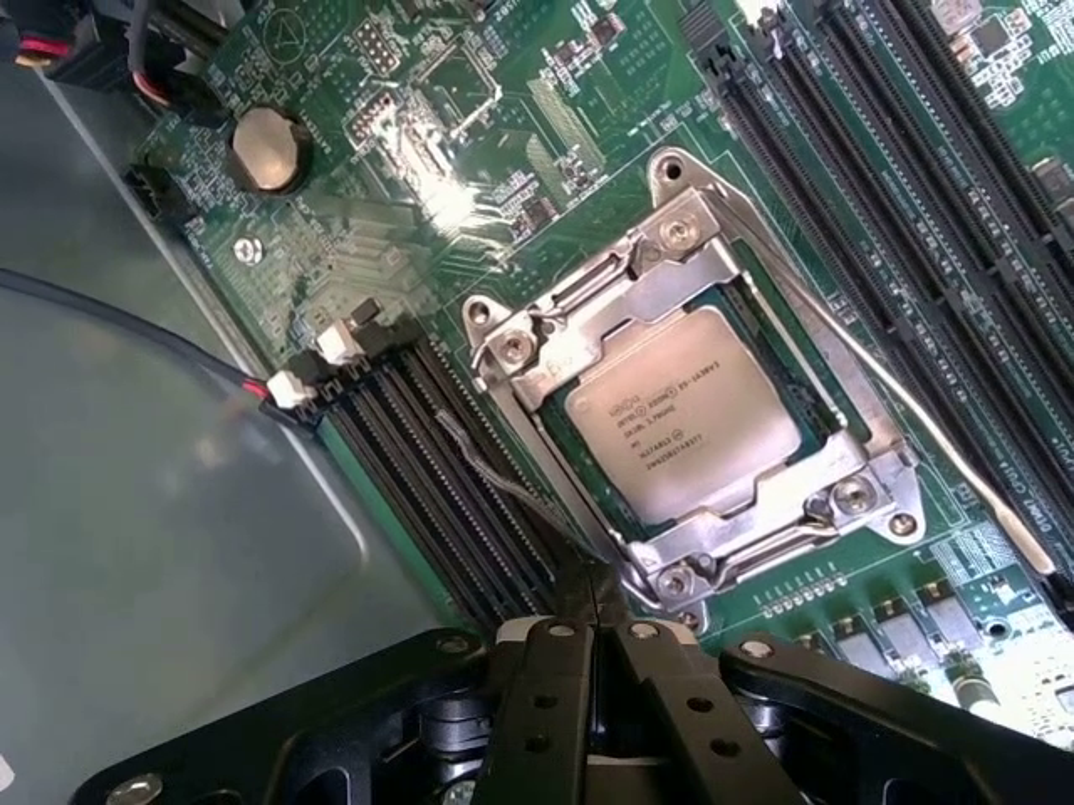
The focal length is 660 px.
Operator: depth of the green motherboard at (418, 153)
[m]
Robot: 0.163 m or so.
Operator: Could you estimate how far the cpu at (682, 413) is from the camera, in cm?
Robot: 15.0 cm.
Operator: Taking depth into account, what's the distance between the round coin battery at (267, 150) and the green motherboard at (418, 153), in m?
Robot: Estimated: 0.041 m.
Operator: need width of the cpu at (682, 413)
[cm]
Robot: 4.3 cm
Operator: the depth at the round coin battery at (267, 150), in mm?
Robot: 169 mm.
